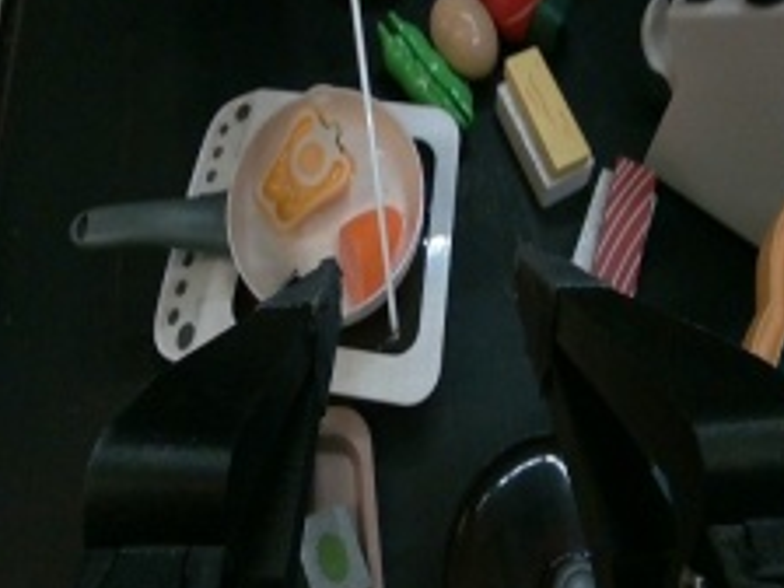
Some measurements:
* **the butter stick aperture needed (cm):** 3.2
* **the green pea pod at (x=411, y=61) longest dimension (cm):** 9.5
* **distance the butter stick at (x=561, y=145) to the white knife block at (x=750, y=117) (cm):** 10.7
